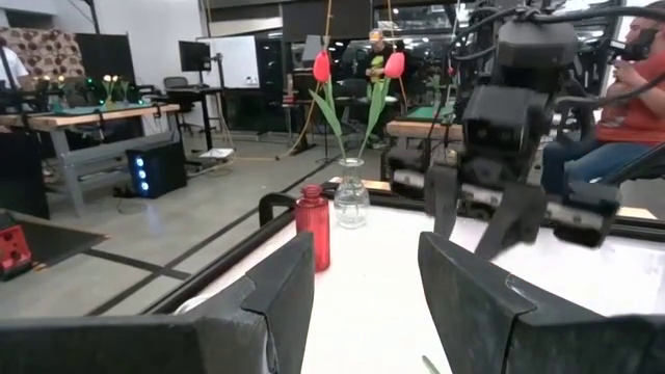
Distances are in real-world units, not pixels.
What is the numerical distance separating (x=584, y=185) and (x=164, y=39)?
5.96 metres

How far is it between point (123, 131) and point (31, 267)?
182.7cm

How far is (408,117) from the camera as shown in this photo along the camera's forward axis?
2.19m

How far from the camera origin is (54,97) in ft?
9.56

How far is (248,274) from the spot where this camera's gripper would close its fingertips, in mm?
46

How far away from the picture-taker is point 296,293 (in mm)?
78

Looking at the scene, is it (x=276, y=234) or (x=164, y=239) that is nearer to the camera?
(x=276, y=234)

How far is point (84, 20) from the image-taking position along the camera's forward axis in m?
4.13

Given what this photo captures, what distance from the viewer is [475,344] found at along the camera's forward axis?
0.07 metres

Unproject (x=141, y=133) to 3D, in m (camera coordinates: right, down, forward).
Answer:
(-2.148, -0.628, 3.695)

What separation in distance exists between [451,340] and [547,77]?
0.28 metres

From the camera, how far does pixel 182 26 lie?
17.042 ft

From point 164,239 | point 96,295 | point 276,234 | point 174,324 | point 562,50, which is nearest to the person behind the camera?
point 174,324

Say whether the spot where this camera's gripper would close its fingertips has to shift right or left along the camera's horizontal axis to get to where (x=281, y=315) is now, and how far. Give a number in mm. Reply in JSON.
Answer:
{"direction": "left", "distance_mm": 21}

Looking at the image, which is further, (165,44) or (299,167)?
(165,44)

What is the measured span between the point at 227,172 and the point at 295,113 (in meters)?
1.70

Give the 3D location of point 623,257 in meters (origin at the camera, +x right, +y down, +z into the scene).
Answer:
(0.482, 0.112, 0.556)

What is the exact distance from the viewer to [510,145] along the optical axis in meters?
0.27

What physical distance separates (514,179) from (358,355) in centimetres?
25.0

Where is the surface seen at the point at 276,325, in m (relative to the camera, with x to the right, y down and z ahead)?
(-0.011, 0.026, 0.063)

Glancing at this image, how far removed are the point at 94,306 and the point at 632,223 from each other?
2.25 metres

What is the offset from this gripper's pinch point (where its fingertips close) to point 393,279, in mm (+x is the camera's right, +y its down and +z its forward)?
(77, 118, 404)

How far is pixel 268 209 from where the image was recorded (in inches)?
30.25

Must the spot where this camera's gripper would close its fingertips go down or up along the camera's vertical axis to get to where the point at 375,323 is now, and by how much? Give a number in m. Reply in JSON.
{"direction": "down", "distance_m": 0.150}

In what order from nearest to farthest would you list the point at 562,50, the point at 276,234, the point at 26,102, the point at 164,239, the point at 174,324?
the point at 174,324
the point at 562,50
the point at 276,234
the point at 164,239
the point at 26,102

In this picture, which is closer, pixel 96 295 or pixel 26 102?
pixel 96 295

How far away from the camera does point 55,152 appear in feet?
8.94
